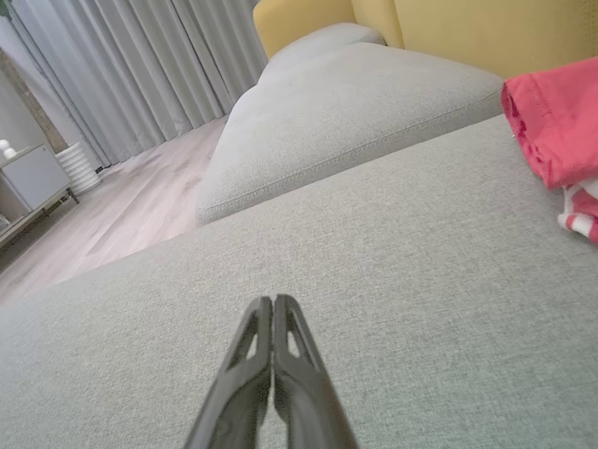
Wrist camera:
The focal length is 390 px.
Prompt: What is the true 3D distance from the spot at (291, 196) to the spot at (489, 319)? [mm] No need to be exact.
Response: 275 mm.

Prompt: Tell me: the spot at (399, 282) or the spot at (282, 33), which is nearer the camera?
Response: The spot at (399, 282).

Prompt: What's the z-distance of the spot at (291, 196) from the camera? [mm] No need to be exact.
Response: 434 mm.

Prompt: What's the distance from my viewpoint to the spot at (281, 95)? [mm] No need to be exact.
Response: 1006 mm.

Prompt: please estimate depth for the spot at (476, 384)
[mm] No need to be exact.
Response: 165 mm.

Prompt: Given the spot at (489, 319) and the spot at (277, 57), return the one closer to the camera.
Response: The spot at (489, 319).

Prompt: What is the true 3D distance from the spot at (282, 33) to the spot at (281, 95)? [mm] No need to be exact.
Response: 1909 mm.

